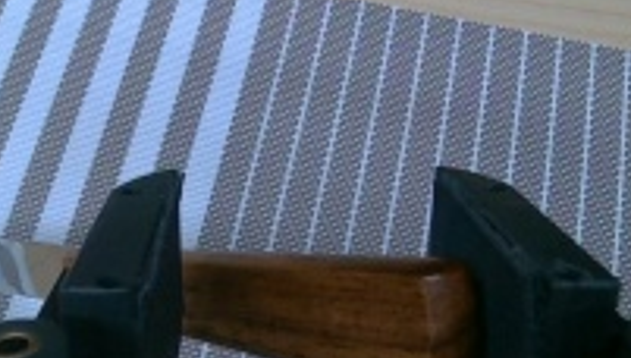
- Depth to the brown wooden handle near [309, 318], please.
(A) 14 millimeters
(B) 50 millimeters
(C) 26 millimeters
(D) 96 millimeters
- D
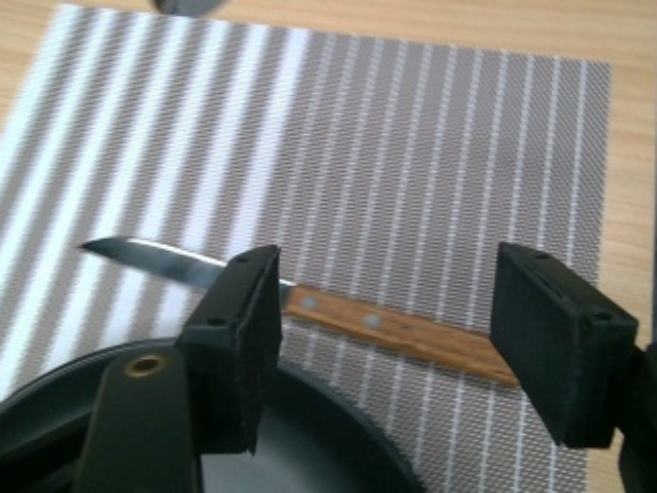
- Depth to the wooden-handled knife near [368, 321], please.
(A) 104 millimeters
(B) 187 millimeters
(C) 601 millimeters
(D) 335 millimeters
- B
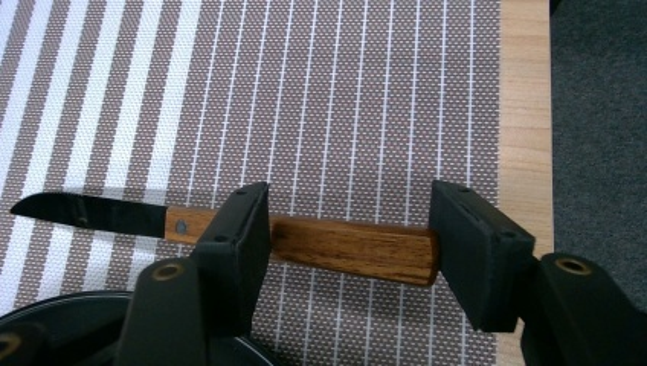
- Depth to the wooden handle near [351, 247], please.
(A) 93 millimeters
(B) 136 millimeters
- A
